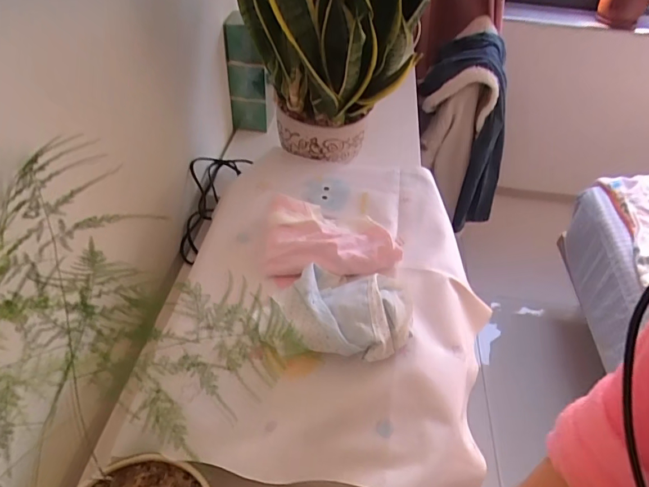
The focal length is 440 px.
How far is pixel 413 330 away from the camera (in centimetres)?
45.3

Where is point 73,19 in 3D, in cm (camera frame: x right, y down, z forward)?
(-32.8, -29.3, 57.9)

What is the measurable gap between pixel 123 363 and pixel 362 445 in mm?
221

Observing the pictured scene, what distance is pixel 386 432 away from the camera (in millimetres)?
397

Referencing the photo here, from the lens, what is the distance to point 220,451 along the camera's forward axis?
379 millimetres

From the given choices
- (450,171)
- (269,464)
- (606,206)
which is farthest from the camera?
(450,171)

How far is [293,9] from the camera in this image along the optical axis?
0.53 m

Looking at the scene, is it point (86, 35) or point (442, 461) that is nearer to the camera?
point (442, 461)

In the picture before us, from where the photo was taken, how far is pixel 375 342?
0.41 meters

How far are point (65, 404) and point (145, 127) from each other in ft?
1.70

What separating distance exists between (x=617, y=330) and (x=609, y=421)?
3.552 ft

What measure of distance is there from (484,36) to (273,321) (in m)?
1.39

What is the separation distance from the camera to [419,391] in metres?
0.42

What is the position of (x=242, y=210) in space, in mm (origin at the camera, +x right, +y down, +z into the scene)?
(-113, -45, 609)

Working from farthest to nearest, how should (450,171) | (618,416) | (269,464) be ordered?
(450,171)
(269,464)
(618,416)

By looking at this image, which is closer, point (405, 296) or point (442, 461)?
point (442, 461)

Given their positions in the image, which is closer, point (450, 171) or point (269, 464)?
point (269, 464)

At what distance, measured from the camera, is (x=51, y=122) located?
0.64 meters

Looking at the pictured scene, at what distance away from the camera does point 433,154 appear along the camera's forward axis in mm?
1493

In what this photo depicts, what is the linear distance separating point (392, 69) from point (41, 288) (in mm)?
530

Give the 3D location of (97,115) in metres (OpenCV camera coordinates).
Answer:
(-0.334, -0.189, 0.651)

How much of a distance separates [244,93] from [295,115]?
23.9cm

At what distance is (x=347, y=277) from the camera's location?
1.685 ft
